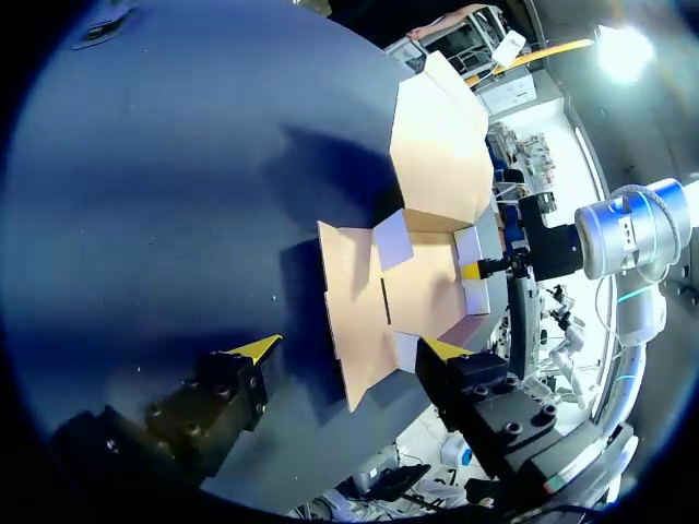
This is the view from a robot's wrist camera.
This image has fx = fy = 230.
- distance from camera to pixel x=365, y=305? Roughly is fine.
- 19 centimetres
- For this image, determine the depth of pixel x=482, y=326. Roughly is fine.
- 39 centimetres
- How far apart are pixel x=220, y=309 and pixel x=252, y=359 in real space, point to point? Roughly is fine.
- 5 centimetres
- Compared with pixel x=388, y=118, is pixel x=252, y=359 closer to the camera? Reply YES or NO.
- YES
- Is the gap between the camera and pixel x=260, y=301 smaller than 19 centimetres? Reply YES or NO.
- YES
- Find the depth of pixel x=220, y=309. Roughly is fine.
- 11 centimetres
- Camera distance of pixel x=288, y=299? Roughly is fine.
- 15 centimetres
